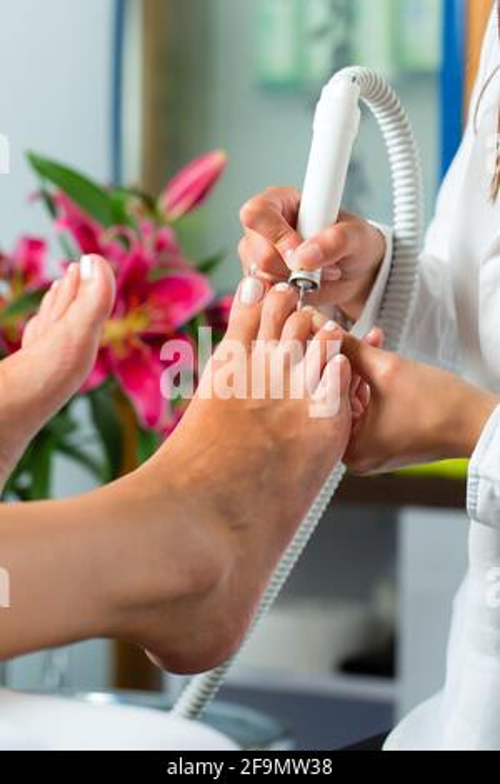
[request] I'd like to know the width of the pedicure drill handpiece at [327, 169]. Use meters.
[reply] ~0.023 m
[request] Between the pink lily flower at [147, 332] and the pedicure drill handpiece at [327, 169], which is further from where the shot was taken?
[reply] the pink lily flower
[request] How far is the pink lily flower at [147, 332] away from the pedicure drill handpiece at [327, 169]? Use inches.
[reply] ~20.2 in
